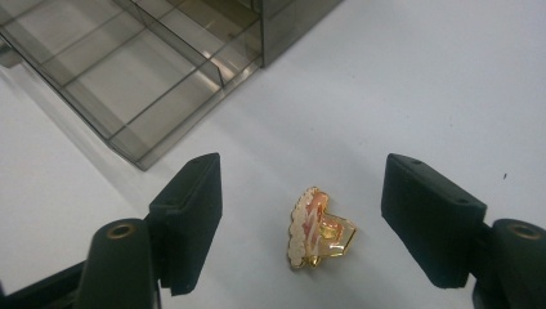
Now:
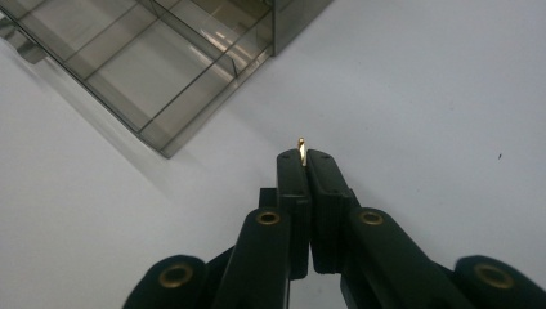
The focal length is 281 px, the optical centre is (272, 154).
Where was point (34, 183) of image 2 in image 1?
out of view
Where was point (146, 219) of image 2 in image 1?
hidden
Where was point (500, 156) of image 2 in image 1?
[505, 176]
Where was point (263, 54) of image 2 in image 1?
[252, 65]
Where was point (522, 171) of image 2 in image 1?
[529, 194]
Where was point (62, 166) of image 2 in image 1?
[26, 177]
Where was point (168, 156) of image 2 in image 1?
[144, 168]
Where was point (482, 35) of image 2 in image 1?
[479, 52]
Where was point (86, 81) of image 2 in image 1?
[64, 88]
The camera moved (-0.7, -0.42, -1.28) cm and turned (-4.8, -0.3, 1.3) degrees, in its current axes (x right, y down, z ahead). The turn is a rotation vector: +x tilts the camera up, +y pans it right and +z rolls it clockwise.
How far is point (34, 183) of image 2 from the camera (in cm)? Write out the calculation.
Same point in image 1: out of view, so can't triangulate
Depth ≈ 15.5 cm
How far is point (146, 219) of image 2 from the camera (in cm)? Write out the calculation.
Same point in image 1: hidden, so can't triangulate
Depth ≈ 14.9 cm
